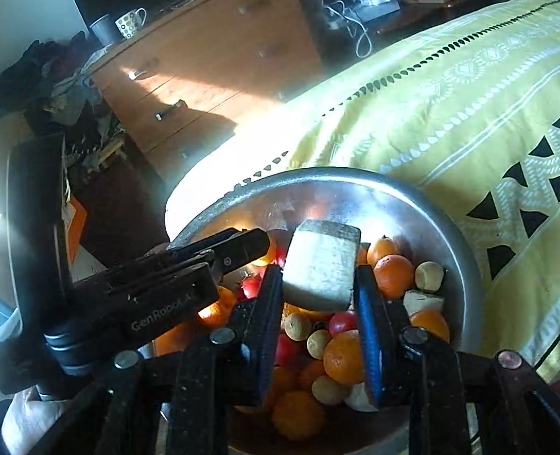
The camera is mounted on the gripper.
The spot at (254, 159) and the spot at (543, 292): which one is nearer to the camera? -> spot at (543, 292)
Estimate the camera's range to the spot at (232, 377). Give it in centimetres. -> 7.5
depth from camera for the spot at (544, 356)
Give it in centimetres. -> 17.7
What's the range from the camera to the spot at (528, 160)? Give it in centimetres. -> 29.9
